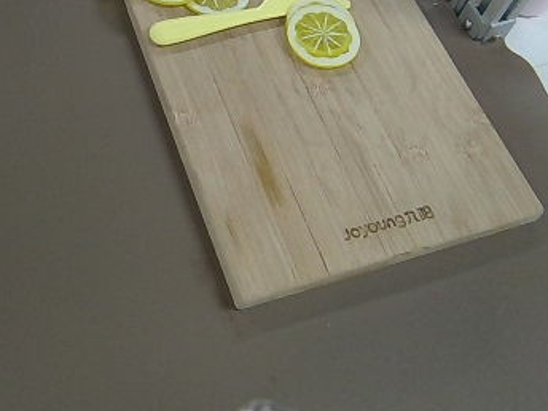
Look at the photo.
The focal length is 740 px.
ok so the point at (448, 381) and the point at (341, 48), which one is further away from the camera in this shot The point at (341, 48).
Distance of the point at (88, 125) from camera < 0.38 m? No.
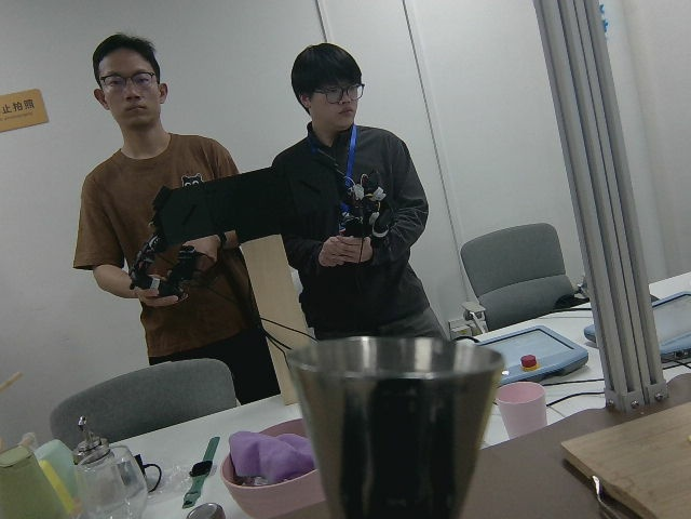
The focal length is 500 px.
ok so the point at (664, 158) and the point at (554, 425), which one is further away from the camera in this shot The point at (664, 158).
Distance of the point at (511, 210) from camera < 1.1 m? No.
